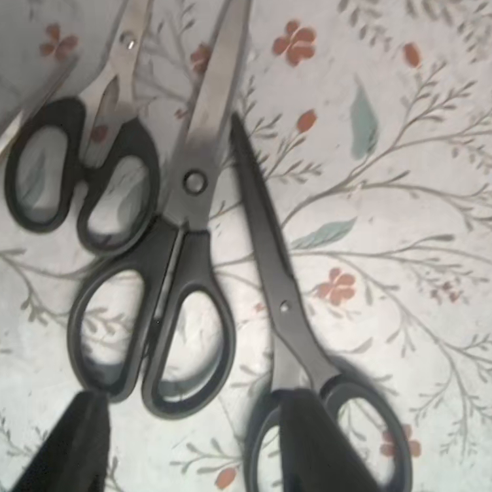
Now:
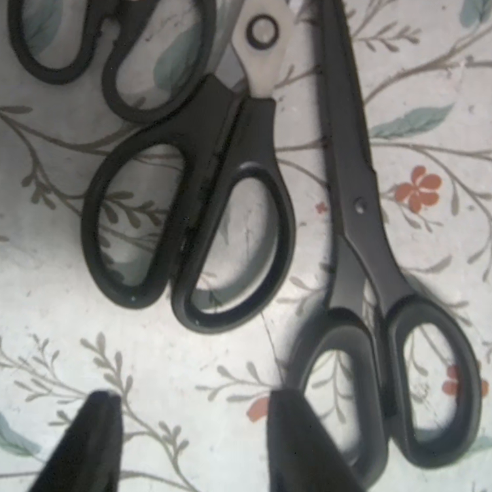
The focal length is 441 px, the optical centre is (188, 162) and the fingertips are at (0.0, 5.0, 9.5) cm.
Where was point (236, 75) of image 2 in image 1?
[179, 214]
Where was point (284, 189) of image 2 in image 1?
[223, 299]
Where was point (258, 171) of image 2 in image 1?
[201, 287]
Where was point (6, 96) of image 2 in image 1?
[6, 243]
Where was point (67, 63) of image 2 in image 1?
[50, 217]
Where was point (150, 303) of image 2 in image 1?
[127, 395]
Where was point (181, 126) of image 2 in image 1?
[139, 256]
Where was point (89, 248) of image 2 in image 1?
[74, 354]
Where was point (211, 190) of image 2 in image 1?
[166, 302]
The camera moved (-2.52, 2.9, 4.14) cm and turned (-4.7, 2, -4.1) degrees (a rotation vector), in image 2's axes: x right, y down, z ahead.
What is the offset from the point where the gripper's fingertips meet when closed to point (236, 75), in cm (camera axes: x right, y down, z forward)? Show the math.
In image 1: (179, 214)
Lens distortion: small, but non-square pixels can throw off triangulation
Depth ≈ 13.7 cm
Right of the camera ≈ 1.5 cm
Down from the camera ≈ -2.5 cm
From the fingertips = (right, down, depth) - fingertips = (1.5, -2.5, 13.7) - (0.0, 5.0, 9.5) = (1.5, -7.5, 4.2) cm
If I closed now, would that point be between the fingertips? no
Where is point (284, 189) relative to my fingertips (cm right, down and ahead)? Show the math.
In image 1: (223, 299)
Lens distortion: small
Without the rotation = (223, 299) rotated by (4.7, -2, 4.1) degrees = (199, 262)
Disparity in x = 199 - 284 = -85 px
Pixels from centre = 199 - 188 = 11 px
Depth = (focal length × move right - pixels from centre × move ahead) / disparity = (441 × (-2.52) - 11 × 4.14) / (-85) = (-1111.32 - 45.54) / (-85) = -1156.86 / (-85) = 13.6 cm
Right of the camera = (x - centre x) × depth / focal length = (284 - 188) × 13.6 / 441 = 3.0 cm
Down from the camera = (y - centre y) × depth / focal length = (189 - 162) × 13.6 / 441 = 0.8 cm
From the fingertips = (right, down, depth) - fingertips = (3.0, 0.8, 13.6) - (0.0, 5.0, 9.5) = (3.0, -4.2, 4.1) cm
If I closed now, would that point be between the fingertips? no
